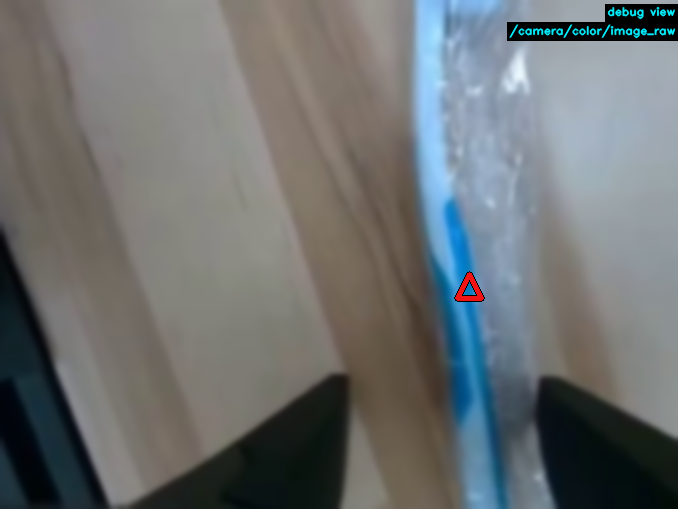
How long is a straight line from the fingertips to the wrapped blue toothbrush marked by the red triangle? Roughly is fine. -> 1 inch
